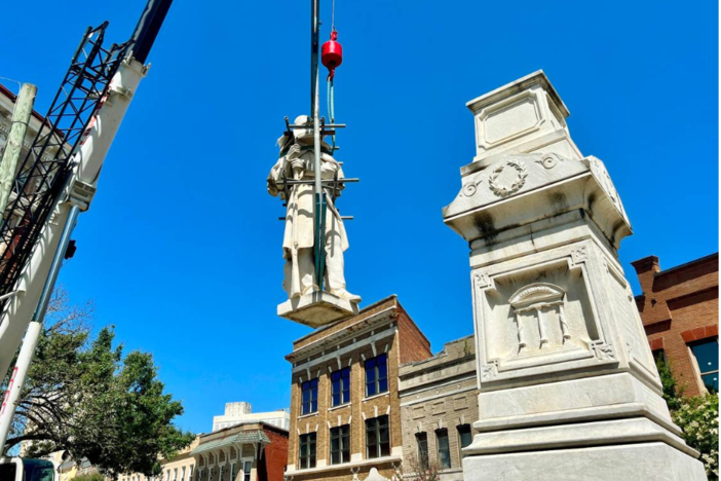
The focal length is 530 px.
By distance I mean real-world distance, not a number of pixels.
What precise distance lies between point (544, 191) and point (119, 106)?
39.8ft

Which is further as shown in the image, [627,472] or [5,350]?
[5,350]

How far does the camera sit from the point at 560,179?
14.7ft

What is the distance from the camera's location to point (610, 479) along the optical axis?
3344 mm

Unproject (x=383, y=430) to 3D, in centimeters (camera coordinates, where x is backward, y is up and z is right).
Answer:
(-2794, -1006, 123)

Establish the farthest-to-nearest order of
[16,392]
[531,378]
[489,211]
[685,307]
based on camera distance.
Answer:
[685,307] > [16,392] > [489,211] > [531,378]

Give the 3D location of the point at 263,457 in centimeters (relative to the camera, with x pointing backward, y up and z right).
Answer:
(-3975, -1640, -733)

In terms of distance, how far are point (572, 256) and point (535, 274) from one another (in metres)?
0.35

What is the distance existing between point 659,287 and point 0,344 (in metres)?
22.1

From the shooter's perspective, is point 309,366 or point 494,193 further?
point 309,366

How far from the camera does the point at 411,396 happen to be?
2716cm

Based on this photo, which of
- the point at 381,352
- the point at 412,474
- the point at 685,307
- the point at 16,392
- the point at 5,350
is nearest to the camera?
the point at 16,392

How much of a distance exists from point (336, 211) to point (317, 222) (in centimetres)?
33

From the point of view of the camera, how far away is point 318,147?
4.70 meters

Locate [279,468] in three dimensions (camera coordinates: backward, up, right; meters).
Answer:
(-40.75, -17.61, -6.24)

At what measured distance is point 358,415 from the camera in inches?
1159

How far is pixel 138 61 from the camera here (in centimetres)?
1440

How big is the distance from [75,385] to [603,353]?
21.8 metres

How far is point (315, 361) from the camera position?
3384 cm

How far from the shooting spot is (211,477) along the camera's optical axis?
141ft

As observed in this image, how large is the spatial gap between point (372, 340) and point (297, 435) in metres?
8.07

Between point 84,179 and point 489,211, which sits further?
point 84,179

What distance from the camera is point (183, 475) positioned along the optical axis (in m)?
47.8
